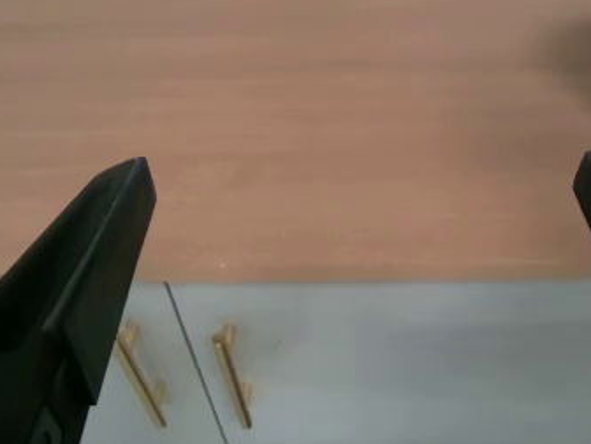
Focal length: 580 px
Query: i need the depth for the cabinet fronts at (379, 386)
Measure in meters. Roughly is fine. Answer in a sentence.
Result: From where the picture was taken, the cabinet fronts at (379, 386) is about 0.53 meters away.
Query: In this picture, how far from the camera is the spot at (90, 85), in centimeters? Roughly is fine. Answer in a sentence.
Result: The spot at (90, 85) appears at a camera distance of 57 centimeters.
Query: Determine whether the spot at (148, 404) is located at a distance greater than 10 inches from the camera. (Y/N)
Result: Y
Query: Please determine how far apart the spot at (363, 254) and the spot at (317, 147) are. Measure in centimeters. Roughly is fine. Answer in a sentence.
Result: The spot at (317, 147) lies at a distance from the spot at (363, 254) of about 12 centimeters.
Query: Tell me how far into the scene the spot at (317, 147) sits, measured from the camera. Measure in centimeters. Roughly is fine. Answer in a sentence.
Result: The depth of the spot at (317, 147) is 48 centimeters.
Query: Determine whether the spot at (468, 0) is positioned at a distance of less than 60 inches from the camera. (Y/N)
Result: Y
